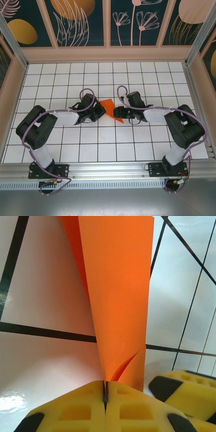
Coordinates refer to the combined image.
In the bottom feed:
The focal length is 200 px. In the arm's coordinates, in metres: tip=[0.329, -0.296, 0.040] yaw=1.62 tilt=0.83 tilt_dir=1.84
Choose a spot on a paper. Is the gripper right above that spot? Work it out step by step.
Paper: pixel (119, 287)
Going straight down, the gripper lands at: (67, 368)
Offset right in the image ≈ 0.040 m
Offset up in the image ≈ 0.042 m
Image right, in the arm's axes = (cos(yaw), sin(yaw)) = (cos(1.62), sin(1.62)) = (-0.049, 0.999)
Image up, in the arm's axes = (-sin(yaw), cos(yaw)) = (-0.999, -0.049)
Move = offset right * image right + offset up * image up = 0.040 * (-0.049, 0.999) + 0.042 * (-0.999, -0.049) = (-0.044, 0.038) m
Target = tip + move = (0.329, -0.296) + (-0.044, 0.038) = (0.285, -0.258) m
Length of the move = sqrt((-0.044)^2 + 0.038^2) = 0.058 m
Lined up (within 0.02 m)? 0.058 >= 0.02, so no
